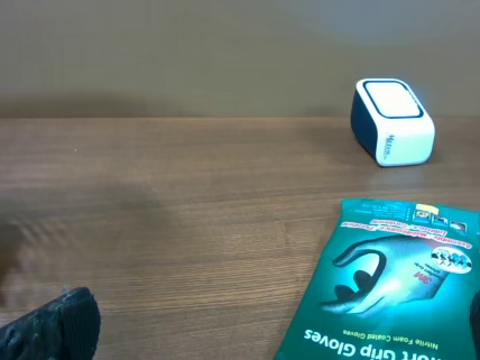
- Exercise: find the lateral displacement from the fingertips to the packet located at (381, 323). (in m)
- Right by 0.067 metres
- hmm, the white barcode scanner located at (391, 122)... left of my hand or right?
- Right
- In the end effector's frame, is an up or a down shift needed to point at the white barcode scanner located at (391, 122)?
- Down
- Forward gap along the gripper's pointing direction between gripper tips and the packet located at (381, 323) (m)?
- Approximately 0.116 metres
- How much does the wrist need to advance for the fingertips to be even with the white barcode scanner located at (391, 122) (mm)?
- Approximately 392 millimetres
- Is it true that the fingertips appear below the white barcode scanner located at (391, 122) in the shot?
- Yes
